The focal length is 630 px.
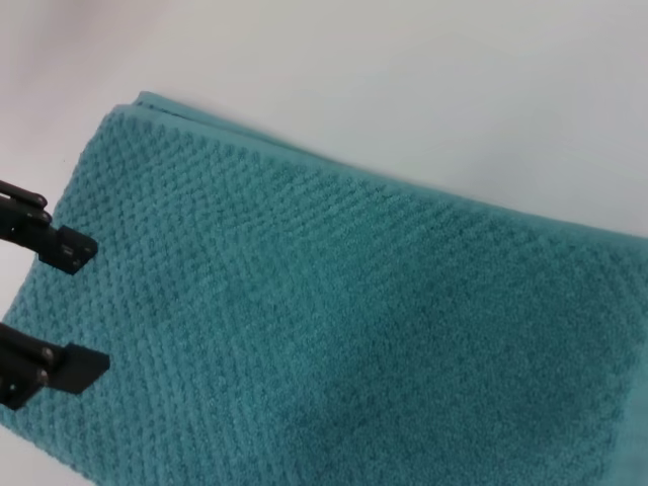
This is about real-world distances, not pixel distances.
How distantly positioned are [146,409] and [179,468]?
0.031 m

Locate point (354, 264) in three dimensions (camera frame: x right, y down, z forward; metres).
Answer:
(0.021, 0.012, 0.285)

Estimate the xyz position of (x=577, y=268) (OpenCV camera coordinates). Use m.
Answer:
(0.114, 0.013, 0.269)

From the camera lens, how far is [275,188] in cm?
29.7

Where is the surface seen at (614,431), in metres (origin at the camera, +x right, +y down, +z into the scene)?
(0.125, 0.079, 0.258)

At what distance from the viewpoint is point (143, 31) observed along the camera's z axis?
322 mm

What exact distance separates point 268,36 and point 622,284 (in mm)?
196

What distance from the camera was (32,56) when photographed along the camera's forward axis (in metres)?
0.332

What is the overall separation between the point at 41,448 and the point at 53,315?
0.063 m

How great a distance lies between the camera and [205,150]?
30.6cm

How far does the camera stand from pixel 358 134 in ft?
0.970

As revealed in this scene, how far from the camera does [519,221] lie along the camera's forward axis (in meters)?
0.276

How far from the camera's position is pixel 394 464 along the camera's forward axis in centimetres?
27.1

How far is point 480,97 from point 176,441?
0.685 ft

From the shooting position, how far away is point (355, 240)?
286 millimetres

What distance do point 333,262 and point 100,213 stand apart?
11.9 centimetres

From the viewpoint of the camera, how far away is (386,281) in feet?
0.924

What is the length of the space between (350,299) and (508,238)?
74mm
